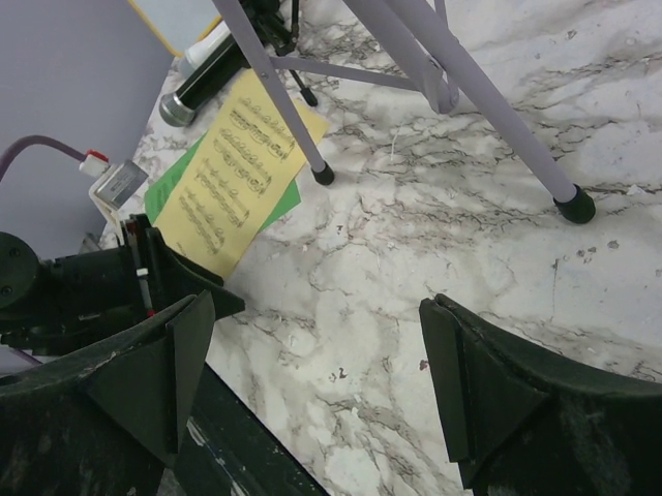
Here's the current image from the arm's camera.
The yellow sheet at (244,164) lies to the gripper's left.
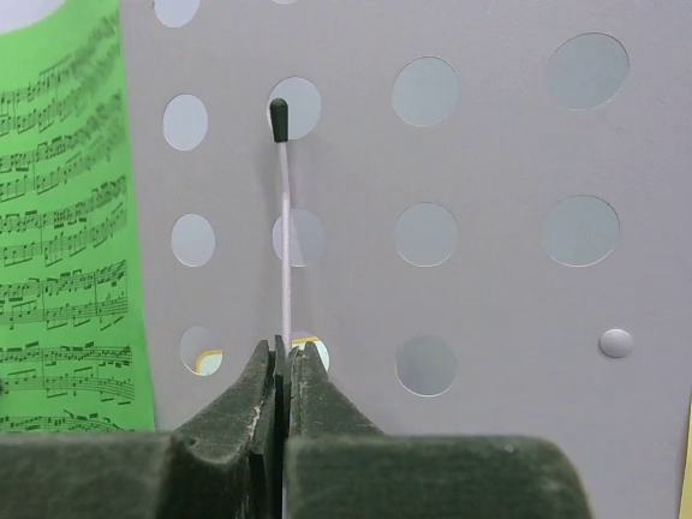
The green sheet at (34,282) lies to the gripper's left.
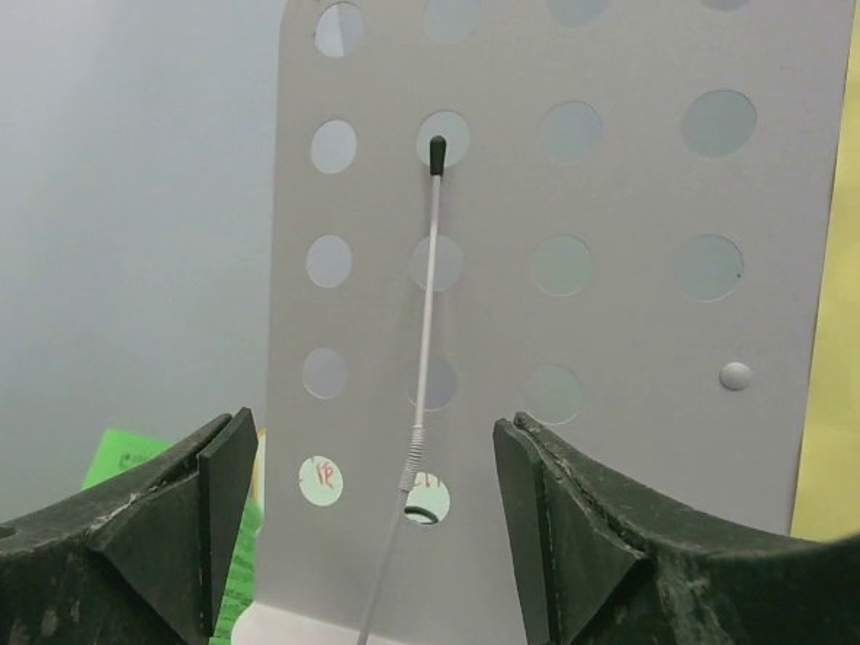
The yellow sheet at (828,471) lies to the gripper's right.
